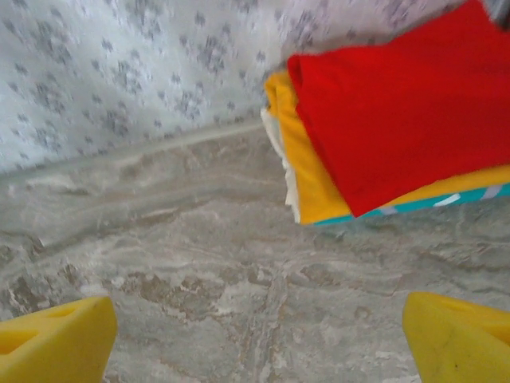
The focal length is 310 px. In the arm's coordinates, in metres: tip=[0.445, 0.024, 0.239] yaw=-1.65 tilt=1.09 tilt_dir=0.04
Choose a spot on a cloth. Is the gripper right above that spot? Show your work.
Cloth: pixel (443, 72)
Spot straight below the gripper: (314, 379)
Error right in the image: about 0.174 m
Error up in the image: about 0.266 m
Image right, in the arm's axes = (cos(yaw), sin(yaw)) = (cos(-1.65), sin(-1.65)) = (-0.079, -0.997)
Image up, in the arm's axes = (-sin(yaw), cos(yaw)) = (0.997, -0.079)
Move = error right * image right + error up * image up = 0.174 * (-0.079, -0.997) + 0.266 * (0.997, -0.079) = (0.251, -0.194) m
Target = tip + move = (0.445, 0.024) + (0.251, -0.194) = (0.696, -0.170) m
Length of the move = sqrt(0.251^2 + (-0.194)^2) = 0.317 m
Lined up (within 0.02 m)? 0.317 >= 0.02, so no
